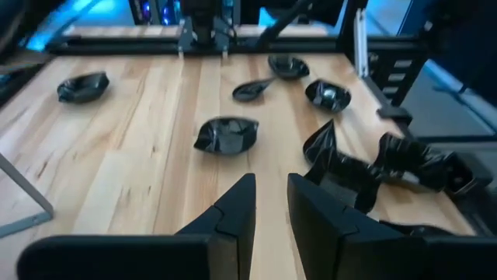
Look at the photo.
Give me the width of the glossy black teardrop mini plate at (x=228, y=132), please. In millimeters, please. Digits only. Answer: 87
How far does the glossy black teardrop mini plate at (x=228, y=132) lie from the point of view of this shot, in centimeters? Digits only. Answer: 38.5
